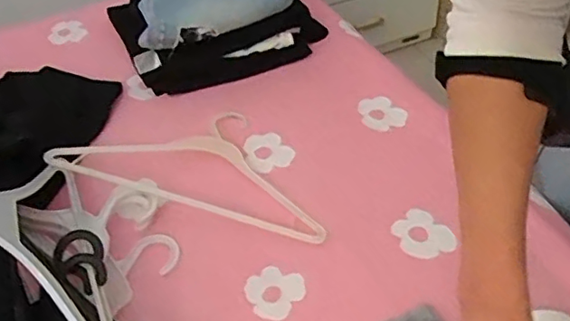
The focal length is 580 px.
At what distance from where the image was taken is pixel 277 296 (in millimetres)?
661

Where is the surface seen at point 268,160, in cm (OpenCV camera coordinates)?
(-2.3, 0.0, 81.2)

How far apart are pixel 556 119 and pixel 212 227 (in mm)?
456

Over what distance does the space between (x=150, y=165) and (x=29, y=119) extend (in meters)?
0.188

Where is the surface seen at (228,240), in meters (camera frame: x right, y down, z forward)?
(-0.071, 0.100, 0.741)

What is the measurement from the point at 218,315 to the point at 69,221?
22.1cm

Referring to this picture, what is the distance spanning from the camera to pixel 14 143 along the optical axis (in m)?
0.743

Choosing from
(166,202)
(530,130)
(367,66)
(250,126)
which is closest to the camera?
(530,130)

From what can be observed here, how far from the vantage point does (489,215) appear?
375 millimetres

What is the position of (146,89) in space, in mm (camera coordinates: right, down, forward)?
(-228, -117, 957)

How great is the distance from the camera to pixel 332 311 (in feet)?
2.284

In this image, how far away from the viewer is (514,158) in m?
0.380

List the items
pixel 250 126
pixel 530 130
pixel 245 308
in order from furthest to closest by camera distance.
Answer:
pixel 250 126
pixel 245 308
pixel 530 130

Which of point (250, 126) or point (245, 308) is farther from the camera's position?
point (250, 126)

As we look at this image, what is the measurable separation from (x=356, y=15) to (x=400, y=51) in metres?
0.235

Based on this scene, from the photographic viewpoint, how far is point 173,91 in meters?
0.943

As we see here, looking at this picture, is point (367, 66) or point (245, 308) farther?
point (367, 66)

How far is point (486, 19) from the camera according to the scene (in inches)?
15.05

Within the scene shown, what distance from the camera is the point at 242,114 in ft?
2.898

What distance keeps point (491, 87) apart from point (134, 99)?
692 millimetres

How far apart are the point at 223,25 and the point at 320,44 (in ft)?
0.641

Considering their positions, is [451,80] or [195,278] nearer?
[451,80]

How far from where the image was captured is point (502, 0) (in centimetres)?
37.3
